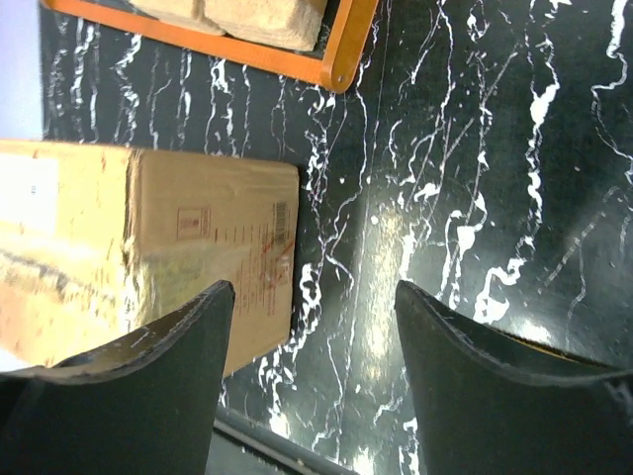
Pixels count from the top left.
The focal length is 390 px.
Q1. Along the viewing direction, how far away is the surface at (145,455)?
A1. 0.075 m

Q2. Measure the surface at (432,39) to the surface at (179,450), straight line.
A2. 0.329 m

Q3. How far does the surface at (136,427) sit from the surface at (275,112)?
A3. 0.364 m

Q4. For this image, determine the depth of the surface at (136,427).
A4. 0.070 m

